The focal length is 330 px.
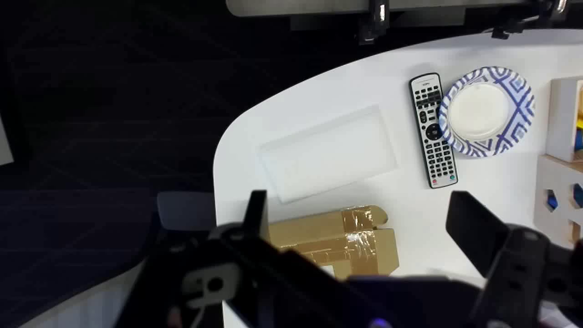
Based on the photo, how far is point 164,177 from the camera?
147.1 centimetres

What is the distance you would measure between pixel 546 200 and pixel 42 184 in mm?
1856

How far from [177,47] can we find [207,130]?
342mm

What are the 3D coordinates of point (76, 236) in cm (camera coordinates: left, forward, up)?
(102.8, 158.3, -33.8)

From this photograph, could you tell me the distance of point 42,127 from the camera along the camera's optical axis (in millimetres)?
1466

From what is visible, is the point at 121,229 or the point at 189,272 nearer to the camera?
the point at 189,272

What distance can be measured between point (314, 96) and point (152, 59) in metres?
0.999

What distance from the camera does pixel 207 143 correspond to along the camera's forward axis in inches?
55.56

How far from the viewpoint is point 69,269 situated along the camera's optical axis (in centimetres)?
163.2

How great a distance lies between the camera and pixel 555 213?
56.9 cm

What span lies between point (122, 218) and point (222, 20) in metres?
0.986

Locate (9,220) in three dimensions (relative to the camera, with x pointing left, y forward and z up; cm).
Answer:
(135.4, 159.5, -26.4)

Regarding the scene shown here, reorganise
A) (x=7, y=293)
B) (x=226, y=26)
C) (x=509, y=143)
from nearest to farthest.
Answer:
(x=509, y=143) → (x=226, y=26) → (x=7, y=293)

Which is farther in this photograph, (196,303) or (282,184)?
(282,184)

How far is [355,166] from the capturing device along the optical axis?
0.632 metres

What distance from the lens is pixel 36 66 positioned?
54.90 inches

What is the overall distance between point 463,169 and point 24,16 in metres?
1.683

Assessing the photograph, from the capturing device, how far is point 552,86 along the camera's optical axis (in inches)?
22.13

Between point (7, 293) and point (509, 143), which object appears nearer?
point (509, 143)

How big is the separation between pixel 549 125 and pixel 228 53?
1069 millimetres

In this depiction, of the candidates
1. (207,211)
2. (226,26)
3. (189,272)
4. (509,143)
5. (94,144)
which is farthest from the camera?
(94,144)

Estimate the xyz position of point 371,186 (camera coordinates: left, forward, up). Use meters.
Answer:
(-0.148, 0.640, -0.041)

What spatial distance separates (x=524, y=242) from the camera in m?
0.114
